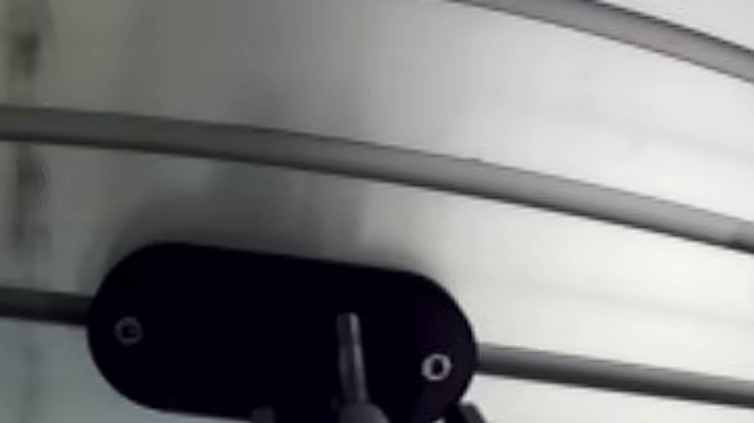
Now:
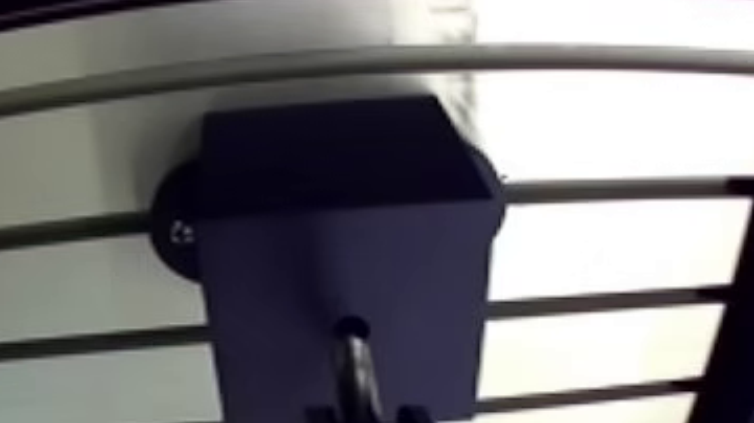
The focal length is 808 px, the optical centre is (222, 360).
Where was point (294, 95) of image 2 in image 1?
out of view
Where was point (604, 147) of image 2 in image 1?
out of view
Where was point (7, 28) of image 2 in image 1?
out of view
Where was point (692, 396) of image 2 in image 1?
out of view
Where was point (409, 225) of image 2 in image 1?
out of view
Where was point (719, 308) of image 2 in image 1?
out of view
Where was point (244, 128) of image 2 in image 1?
out of view
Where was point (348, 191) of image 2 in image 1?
out of view
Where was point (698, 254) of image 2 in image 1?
out of view
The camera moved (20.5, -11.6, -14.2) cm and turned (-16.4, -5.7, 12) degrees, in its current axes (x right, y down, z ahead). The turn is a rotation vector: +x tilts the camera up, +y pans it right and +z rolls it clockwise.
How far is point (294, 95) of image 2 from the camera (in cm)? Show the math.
Match in image 1: out of view, so can't triangulate
Depth ~ 24.0 cm
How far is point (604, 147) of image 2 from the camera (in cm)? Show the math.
Match in image 1: out of view, so can't triangulate
Depth ~ 24.6 cm
